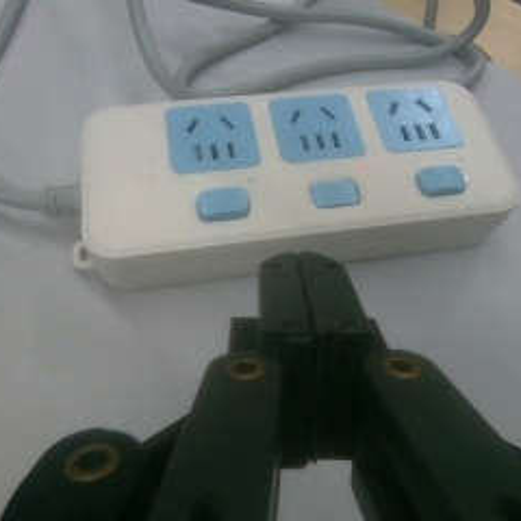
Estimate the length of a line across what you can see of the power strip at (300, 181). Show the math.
Physical size ≈ 16.4 cm
Edges: (82, 200), (506, 165)
Size in pixels = √((506 − 82)² + (200 − 165)²) = 425 px
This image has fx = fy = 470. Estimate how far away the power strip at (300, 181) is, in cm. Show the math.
Distance = focal length × physical size ÷ size in pixels = 470 × 16.4 ÷ 425 = 18.1 cm
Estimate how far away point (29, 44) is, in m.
0.244
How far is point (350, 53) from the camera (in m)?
0.257
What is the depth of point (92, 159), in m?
0.177
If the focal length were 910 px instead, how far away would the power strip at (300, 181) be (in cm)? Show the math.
Distance = focal length × physical size ÷ size in pixels = 910 × 16.4 ÷ 425 = 35.1 cm
